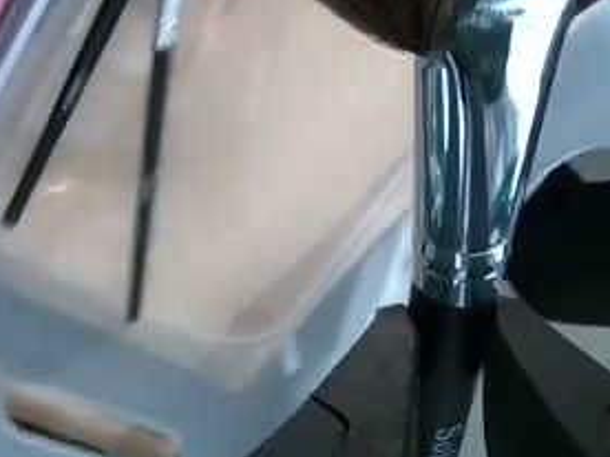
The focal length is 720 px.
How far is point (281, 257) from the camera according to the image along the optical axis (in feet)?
0.904

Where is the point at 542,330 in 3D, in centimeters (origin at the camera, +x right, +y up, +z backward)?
(3.1, -1.3, -9.0)

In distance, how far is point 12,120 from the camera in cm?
23.5

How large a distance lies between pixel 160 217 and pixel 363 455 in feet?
0.679

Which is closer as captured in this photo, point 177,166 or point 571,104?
point 571,104

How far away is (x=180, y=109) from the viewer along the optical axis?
0.785ft

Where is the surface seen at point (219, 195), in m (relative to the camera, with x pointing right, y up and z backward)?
(-0.030, 0.012, -0.258)

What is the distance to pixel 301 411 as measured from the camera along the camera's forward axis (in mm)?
72

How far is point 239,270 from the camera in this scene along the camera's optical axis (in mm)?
277

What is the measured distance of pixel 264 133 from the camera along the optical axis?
0.812 ft

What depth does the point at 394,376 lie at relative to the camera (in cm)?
7.9

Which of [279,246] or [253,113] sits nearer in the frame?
[253,113]

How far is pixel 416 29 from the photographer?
0.252 ft

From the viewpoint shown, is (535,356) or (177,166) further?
(177,166)

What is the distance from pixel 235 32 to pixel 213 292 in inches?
4.02

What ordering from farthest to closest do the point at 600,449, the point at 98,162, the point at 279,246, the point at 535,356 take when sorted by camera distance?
the point at 279,246
the point at 98,162
the point at 535,356
the point at 600,449

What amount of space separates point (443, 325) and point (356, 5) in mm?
44

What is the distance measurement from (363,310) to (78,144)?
0.114 m

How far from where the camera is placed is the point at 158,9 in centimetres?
22.1

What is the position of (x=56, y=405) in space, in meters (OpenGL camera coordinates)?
(-0.077, -0.055, -0.233)

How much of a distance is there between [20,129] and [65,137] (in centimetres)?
1.3

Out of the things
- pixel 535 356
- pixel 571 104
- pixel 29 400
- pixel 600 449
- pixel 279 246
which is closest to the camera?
pixel 600 449

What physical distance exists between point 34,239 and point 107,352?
49mm
